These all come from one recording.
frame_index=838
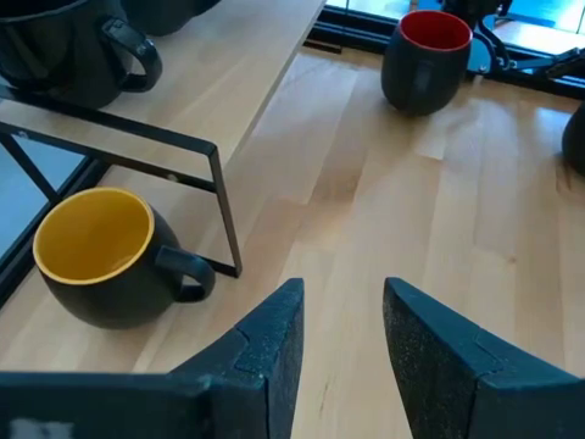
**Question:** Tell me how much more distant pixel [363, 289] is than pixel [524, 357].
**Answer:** How much farther pixel [363, 289] is than pixel [524, 357] from the camera: 331 mm.

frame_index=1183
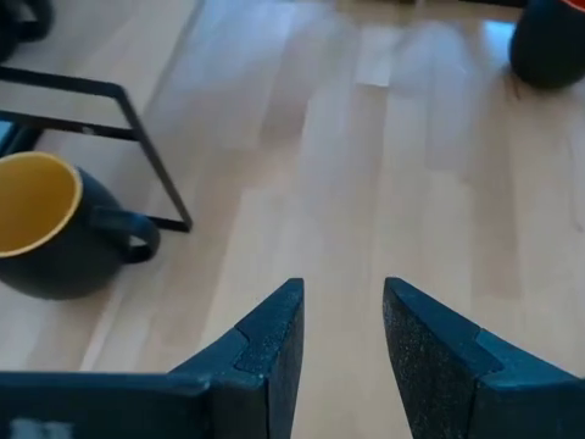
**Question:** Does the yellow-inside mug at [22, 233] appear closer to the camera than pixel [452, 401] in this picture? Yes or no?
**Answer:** No

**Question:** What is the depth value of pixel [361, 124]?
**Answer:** Pixel [361, 124] sits 452 mm from the camera.

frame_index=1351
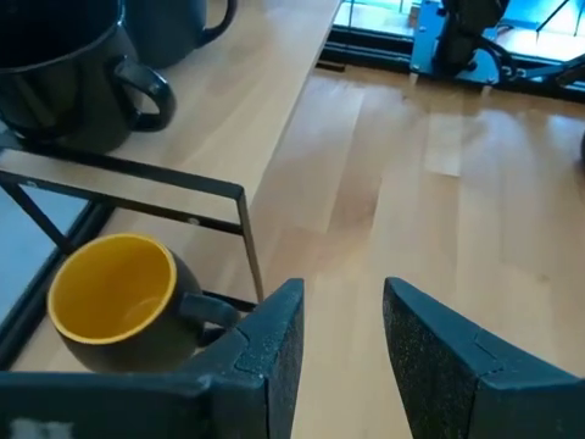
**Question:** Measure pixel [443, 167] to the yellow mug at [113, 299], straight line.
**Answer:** From pixel [443, 167] to the yellow mug at [113, 299] it is 393 mm.

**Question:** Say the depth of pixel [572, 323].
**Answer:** Pixel [572, 323] lies at roughly 367 mm from the camera.

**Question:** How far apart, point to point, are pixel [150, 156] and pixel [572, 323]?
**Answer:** From pixel [150, 156] to pixel [572, 323] it is 408 mm.

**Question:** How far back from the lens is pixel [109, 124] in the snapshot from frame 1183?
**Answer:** The range from the camera to pixel [109, 124] in the snapshot from frame 1183 is 264 mm.

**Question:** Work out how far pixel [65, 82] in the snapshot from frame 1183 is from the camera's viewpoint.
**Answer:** The camera depth at pixel [65, 82] in the snapshot from frame 1183 is 236 mm.

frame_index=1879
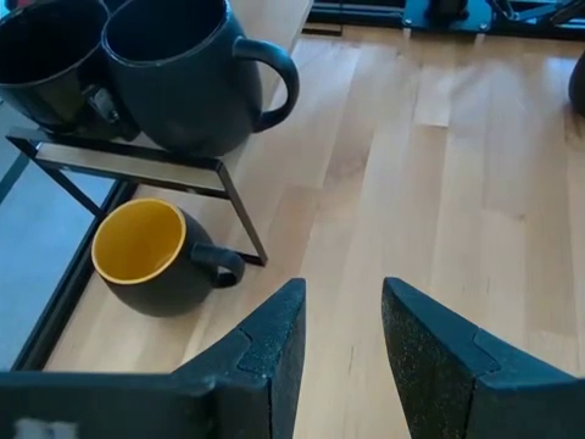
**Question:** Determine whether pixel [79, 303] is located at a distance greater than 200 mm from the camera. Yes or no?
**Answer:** Yes

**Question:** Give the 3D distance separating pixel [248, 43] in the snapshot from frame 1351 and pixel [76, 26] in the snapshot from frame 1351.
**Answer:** The direct distance between pixel [248, 43] in the snapshot from frame 1351 and pixel [76, 26] in the snapshot from frame 1351 works out to 156 mm.

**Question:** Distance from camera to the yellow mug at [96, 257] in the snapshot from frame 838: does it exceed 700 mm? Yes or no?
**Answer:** No

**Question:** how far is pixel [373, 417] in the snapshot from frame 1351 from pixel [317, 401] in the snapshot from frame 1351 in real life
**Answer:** The 3D distance between pixel [317, 401] in the snapshot from frame 1351 and pixel [373, 417] in the snapshot from frame 1351 comes to 48 mm.

